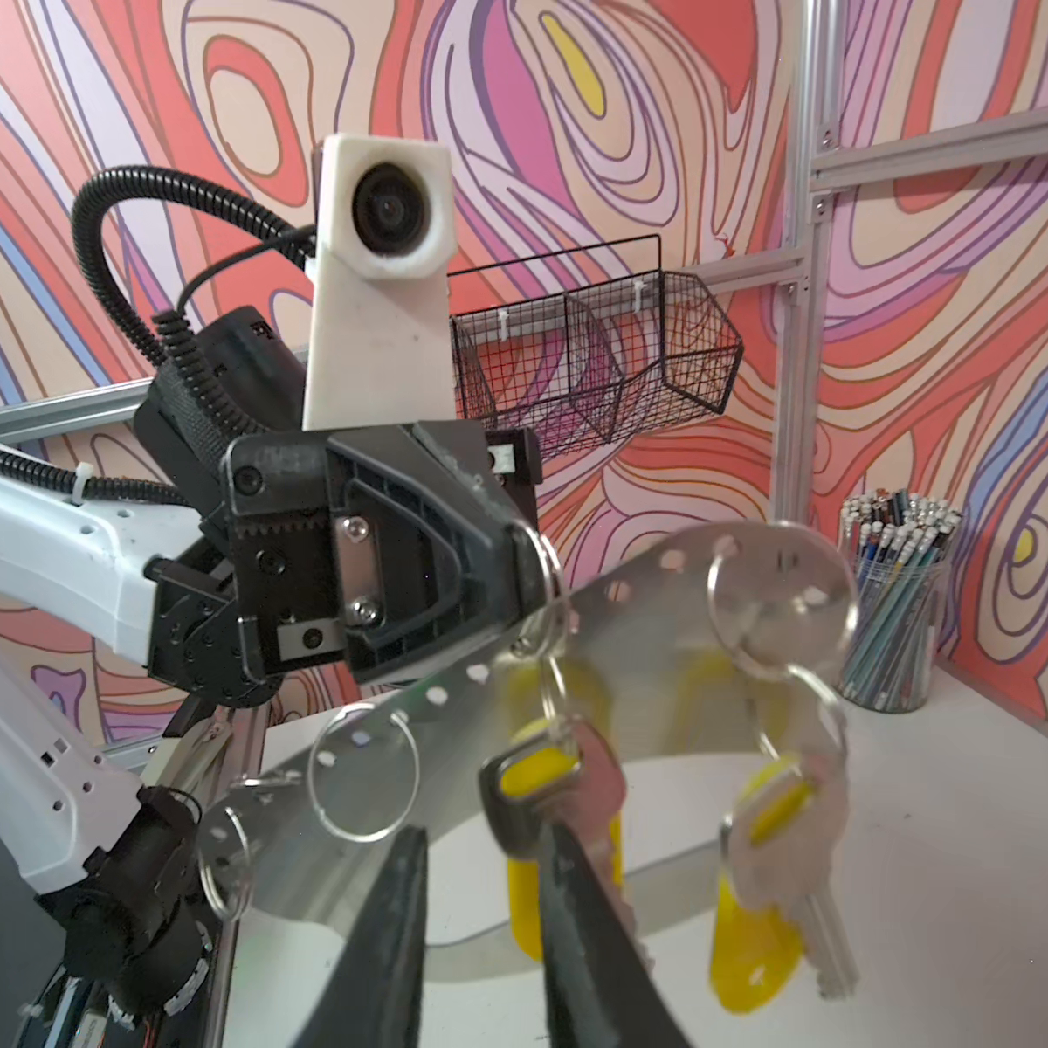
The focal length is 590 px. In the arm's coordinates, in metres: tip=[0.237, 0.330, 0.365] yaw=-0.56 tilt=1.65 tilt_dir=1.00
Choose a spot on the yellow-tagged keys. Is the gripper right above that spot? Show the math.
Yellow-tagged keys: pixel (596, 780)
Going straight down, the gripper lands at: (467, 857)
Error right in the picture: about 0.022 m
Error up in the picture: about 0.004 m
Picture right, in the arm's axes = (cos(yaw), sin(yaw)) = (cos(-0.56), sin(-0.56)) = (0.847, -0.531)
Picture up, in the arm's axes = (-sin(yaw), cos(yaw)) = (0.531, 0.847)
Move = error right * picture right + error up * picture up = 0.022 * (0.847, -0.531) + 0.004 * (0.531, 0.847) = (0.021, -0.008) m
Goal = tip + move = (0.237, 0.330) + (0.021, -0.008) = (0.258, 0.322) m
Length of the move = sqrt(0.021^2 + (-0.008)^2) = 0.022 m
Lined up (within 0.02 m)? 0.022 >= 0.02, so no
